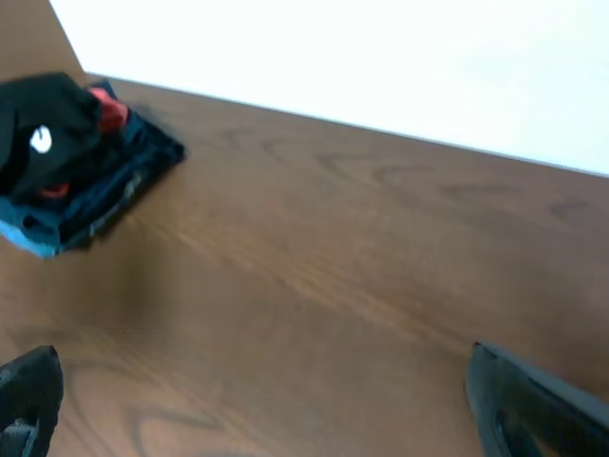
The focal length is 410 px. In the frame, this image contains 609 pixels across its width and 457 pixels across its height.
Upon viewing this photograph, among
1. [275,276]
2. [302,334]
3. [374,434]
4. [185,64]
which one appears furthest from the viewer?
[185,64]

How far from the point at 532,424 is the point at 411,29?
1.955 feet

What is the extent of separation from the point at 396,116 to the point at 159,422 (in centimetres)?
55.8

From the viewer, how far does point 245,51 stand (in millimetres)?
720

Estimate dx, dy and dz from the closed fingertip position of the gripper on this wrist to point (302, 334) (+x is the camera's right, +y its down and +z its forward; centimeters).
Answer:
(0.7, 9.0, 39.3)

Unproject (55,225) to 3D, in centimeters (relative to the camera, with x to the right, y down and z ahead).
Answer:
(-33.6, -0.4, 52.1)

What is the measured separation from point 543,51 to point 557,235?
0.23 metres

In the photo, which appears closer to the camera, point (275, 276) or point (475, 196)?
point (275, 276)

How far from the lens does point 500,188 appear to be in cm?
61.3

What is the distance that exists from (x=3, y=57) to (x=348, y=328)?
0.89 metres

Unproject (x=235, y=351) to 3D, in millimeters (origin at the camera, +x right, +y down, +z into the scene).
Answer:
(-82, 144, 479)

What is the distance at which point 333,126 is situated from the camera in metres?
0.74

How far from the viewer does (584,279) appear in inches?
20.13

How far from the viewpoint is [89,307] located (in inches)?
20.78

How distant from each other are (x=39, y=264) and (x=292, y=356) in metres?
0.41

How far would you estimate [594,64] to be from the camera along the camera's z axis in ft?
1.71

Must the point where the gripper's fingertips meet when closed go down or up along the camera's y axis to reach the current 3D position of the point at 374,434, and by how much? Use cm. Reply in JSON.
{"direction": "down", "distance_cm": 16.9}

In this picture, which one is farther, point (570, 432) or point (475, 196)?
point (475, 196)

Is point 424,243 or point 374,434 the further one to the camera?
point 424,243

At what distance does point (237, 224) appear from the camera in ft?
1.99

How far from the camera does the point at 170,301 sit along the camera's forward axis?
1.732 feet

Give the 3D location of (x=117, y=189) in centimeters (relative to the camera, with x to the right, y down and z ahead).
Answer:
(-28.4, -5.9, 59.7)

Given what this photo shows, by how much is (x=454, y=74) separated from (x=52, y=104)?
0.56m

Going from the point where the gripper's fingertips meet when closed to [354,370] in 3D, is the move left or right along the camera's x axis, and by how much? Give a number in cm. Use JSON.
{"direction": "right", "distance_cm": 6.4}

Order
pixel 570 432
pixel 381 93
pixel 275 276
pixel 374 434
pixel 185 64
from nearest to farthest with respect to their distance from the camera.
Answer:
pixel 570 432 < pixel 374 434 < pixel 275 276 < pixel 381 93 < pixel 185 64

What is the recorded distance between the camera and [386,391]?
0.44m

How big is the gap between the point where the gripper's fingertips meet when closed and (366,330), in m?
0.41
